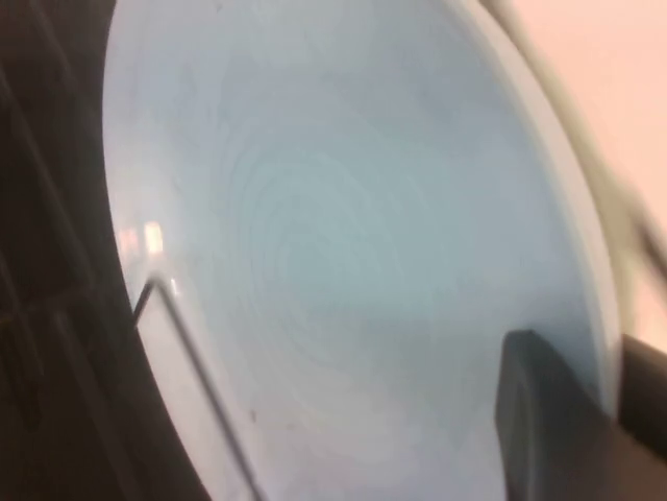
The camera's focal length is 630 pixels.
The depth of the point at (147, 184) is 8.0 in.
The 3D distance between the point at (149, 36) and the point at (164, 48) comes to 0.2 in.
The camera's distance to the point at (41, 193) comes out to 11.8 in.
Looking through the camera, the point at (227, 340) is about 8.0 in away.
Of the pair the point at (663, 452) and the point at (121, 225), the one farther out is the point at (121, 225).
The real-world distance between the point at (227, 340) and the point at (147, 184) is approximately 2.2 in.
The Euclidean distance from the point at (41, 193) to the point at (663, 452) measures 11.2 in.
